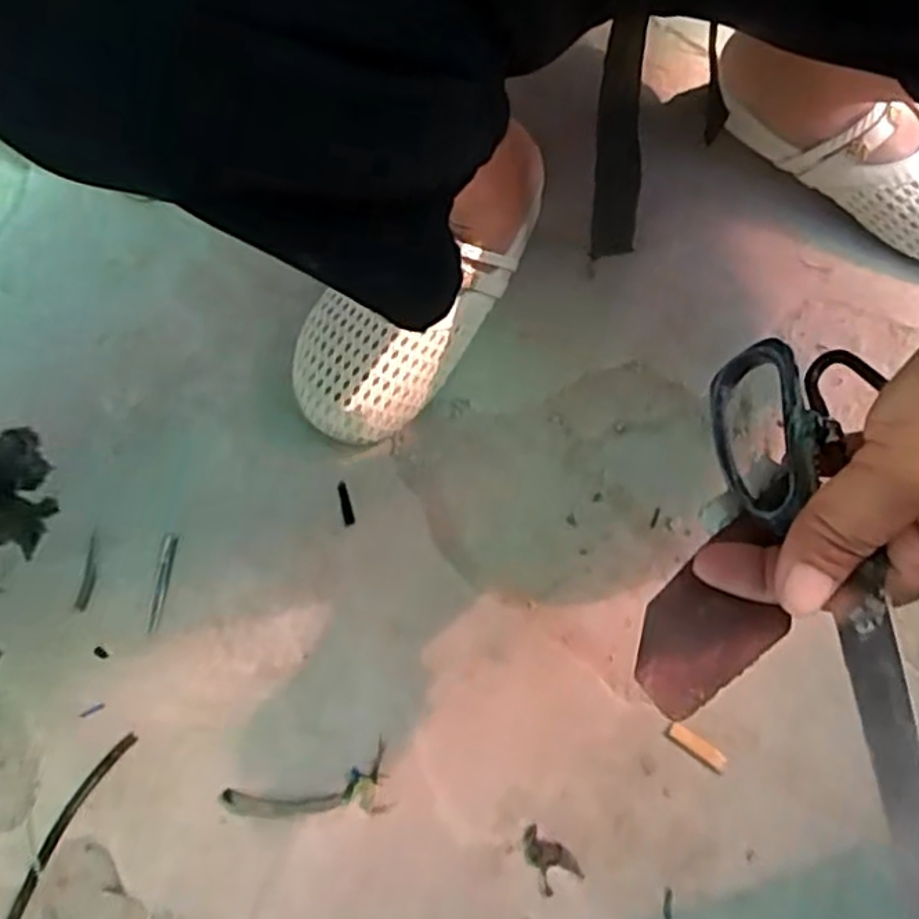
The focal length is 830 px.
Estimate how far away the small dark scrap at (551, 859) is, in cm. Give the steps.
Edge pixels: (523, 832), (553, 894)
Actual size ≈ 3.7 cm
Size in pixels = √((553 - 523)² + (894 - 832)²) = 69 px
Depth = focal length · actual size / size in pixels = 830 · 3.7 / 69 = 44.5 cm
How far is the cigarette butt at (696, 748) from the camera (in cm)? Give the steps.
Edge pixels: (667, 726), (726, 769)
Actual size ≈ 4.1 cm
Size in pixels = √((726 - 667)² + (769 - 726)²) = 73 px
Depth = focal length · actual size / size in pixels = 830 · 4.1 / 73 = 46.6 cm
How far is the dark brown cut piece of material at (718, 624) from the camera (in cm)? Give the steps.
Edge pixels: (634, 673), (770, 541)
Actual size ≈ 6.3 cm
Size in pixels = √((770 - 634)² + (673 - 541)²) = 190 px
Depth = focal length · actual size / size in pixels = 830 · 6.3 / 190 = 27.5 cm
